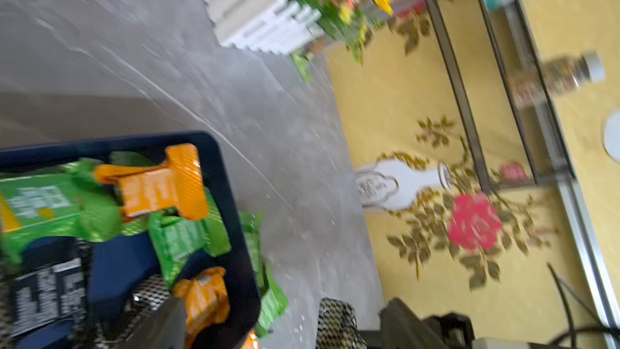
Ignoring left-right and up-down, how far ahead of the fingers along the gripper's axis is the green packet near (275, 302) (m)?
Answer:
0.174
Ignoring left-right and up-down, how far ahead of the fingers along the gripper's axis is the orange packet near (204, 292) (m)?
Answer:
0.121
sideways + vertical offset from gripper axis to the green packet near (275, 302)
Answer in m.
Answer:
left by 0.004 / down by 0.226
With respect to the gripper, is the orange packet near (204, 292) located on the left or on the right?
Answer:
left
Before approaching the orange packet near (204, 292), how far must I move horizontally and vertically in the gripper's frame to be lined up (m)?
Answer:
left by 0.072 / down by 0.142
